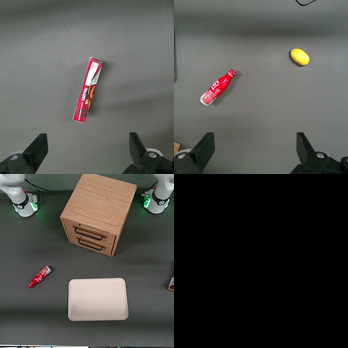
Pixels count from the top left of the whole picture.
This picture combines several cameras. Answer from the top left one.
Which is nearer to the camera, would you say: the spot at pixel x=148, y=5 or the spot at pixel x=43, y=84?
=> The spot at pixel x=148, y=5
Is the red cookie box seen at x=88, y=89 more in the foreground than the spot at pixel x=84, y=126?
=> Yes
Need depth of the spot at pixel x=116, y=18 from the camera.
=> Roughly 48.1 centimeters
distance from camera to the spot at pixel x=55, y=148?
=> Roughly 61.2 centimeters
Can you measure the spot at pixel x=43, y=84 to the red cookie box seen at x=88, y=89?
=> Roughly 21.1 centimeters
